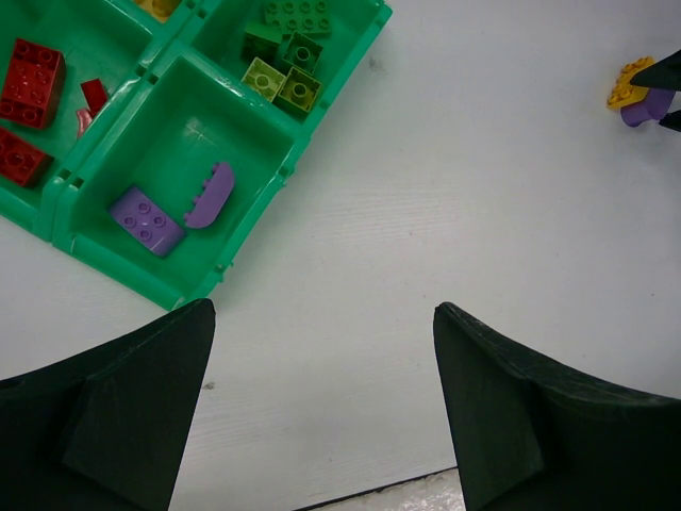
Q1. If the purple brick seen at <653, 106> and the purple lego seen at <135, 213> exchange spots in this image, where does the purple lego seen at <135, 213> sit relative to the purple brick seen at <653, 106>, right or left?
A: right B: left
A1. A

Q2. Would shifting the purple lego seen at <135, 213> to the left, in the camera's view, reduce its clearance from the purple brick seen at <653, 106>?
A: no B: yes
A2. A

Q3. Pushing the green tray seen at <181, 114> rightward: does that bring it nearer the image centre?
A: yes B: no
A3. A

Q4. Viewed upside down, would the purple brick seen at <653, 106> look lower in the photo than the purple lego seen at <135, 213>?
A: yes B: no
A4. A

